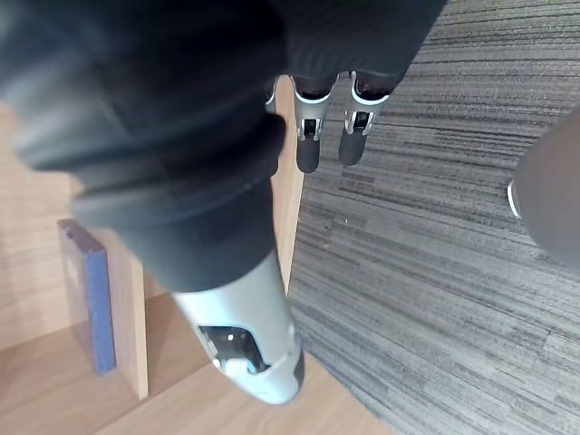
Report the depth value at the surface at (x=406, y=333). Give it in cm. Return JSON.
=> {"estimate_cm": 65.8}
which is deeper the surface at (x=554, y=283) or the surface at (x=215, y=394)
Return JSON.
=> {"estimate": "surface at (x=215, y=394)"}
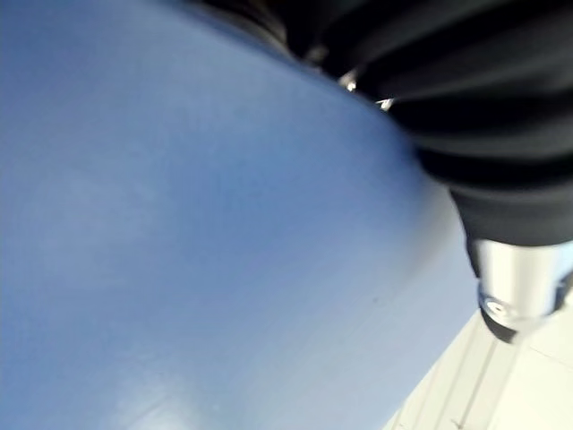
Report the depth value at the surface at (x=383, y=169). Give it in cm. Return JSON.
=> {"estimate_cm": 6.1}
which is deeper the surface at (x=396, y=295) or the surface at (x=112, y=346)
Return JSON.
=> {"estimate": "surface at (x=396, y=295)"}
